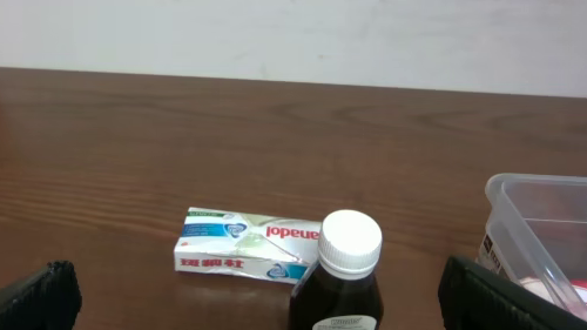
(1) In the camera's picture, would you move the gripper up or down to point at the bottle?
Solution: Down
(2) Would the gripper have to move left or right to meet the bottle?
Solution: Right
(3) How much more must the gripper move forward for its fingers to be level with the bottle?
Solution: 2.6in
